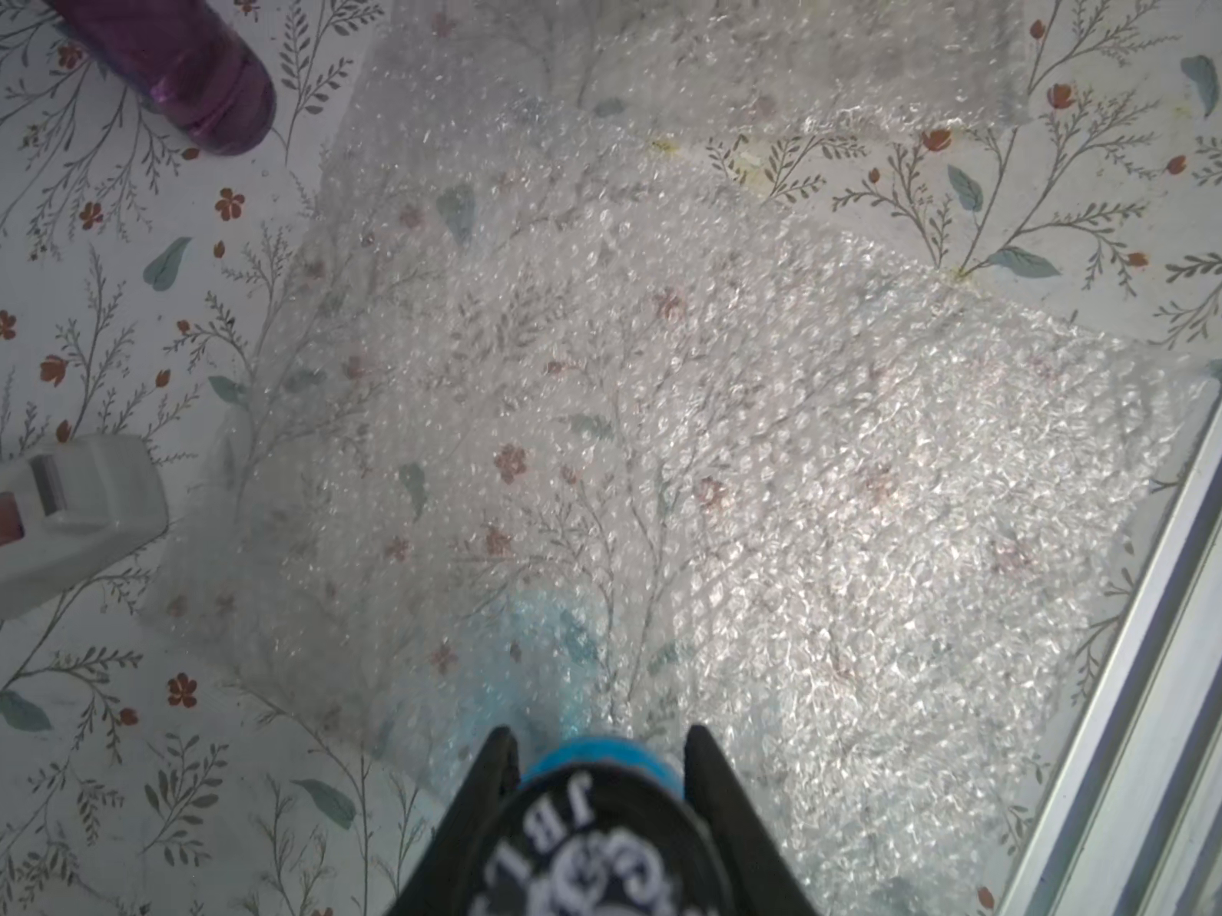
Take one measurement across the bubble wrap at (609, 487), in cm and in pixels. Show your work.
Real size ≈ 40.1 cm
Edge pixels: (267, 333), (1056, 690)
Size in the image = √((1056 - 267)² + (690 - 333)²) = 866 px
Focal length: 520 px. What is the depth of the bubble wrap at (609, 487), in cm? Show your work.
Depth = focal length × real size / size in the image = 520 × 40.1 / 866 = 24.1 cm
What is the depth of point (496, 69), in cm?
26.4
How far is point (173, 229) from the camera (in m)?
0.276
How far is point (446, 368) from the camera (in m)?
0.257
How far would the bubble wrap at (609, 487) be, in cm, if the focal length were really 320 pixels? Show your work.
Depth = focal length × real size / size in the image = 320 × 40.1 / 866 = 14.8 cm
